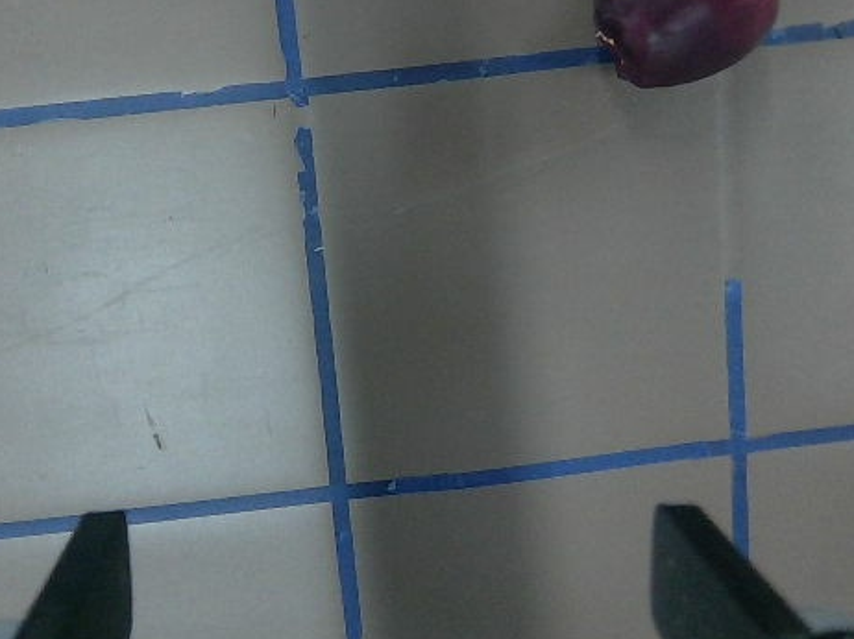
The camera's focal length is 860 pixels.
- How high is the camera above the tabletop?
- around 47.6 centimetres
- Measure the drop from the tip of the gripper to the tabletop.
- around 32.6 centimetres
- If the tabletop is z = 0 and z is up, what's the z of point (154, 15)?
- around 0.0 centimetres
